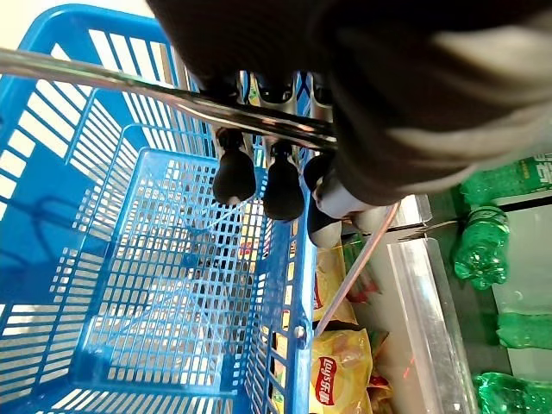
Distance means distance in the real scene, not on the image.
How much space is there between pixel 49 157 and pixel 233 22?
0.292 m

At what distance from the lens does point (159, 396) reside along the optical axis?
35.5 cm

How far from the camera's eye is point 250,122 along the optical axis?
105 millimetres

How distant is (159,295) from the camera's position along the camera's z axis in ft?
1.284

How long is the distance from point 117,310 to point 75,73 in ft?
1.186

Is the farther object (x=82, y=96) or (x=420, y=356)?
(x=420, y=356)

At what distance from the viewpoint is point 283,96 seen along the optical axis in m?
0.106

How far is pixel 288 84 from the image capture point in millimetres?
102

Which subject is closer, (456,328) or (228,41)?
(228,41)

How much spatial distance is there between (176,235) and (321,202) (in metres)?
0.353

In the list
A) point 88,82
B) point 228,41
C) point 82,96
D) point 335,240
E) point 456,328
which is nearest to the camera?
point 228,41

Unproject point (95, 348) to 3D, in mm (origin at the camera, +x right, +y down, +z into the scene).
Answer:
(-245, 166, 355)

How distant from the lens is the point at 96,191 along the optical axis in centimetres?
35.3

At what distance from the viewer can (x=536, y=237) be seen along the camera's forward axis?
0.527m

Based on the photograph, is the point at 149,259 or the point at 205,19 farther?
the point at 149,259

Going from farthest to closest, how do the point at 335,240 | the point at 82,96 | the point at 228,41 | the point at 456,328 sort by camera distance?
the point at 456,328, the point at 82,96, the point at 335,240, the point at 228,41

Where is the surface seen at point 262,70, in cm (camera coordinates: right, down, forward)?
(-0.5, -4.2, 7.5)

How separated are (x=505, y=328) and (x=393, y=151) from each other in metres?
0.673

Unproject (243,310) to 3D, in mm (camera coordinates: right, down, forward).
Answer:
(-58, 135, 410)

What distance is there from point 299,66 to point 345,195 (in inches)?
1.68

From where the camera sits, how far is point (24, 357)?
269 mm

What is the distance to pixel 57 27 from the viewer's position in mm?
240
